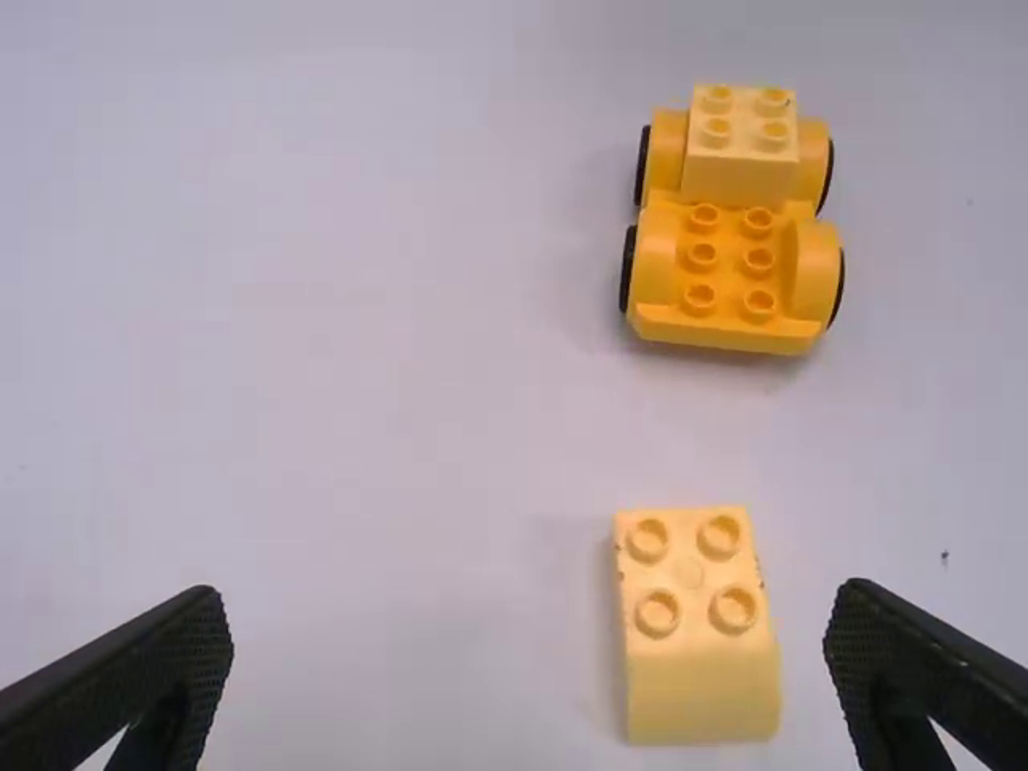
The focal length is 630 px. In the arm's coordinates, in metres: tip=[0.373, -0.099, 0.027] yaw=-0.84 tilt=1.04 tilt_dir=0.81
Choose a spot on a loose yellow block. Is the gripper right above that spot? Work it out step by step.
Loose yellow block: pixel (702, 699)
Where the gripper would land: (567, 682)
Gap right in the picture ≈ 0.029 m
Gap up in the picture ≈ -0.005 m
Picture right, in the arm's axes = (cos(yaw), sin(yaw)) = (cos(-0.84), sin(-0.84)) = (0.667, -0.745)
Picture up, in the arm's axes = (-sin(yaw), cos(yaw)) = (0.745, 0.667)
Move = gap right × picture right + gap up × picture up = 0.029 × (0.667, -0.745) + (-0.005) × (0.745, 0.667) = (0.016, -0.025) m
Goal = tip + move = (0.373, -0.099) + (0.016, -0.025) = (0.389, -0.124) m
Length of the move = √(0.016² + (-0.025)²) = 0.030 m
Lined up (within 0.02 m)? 0.030 ≥ 0.02, so no
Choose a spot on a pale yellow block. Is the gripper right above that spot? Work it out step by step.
Pale yellow block: pixel (739, 175)
Where the gripper would land: (567, 682)
Gap right in the picture ≈ 0.059 m
Gap up in the picture ≈ 0.133 m
Picture right, in the arm's axes = (cos(yaw), sin(yaw)) = (cos(-0.84), sin(-0.84)) = (0.667, -0.745)
Picture up, in the arm's axes = (-sin(yaw), cos(yaw)) = (0.745, 0.667)
Move = gap right × picture right + gap up × picture up = 0.059 × (0.667, -0.745) + 0.133 × (0.745, 0.667) = (0.138, 0.045) m
Goal = tip + move = (0.373, -0.099) + (0.138, 0.045) = (0.511, -0.054) m
Length of the move = √(0.138² + 0.045²) = 0.145 m
Lined up (within 0.02 m)? 0.145 ≥ 0.02, so no
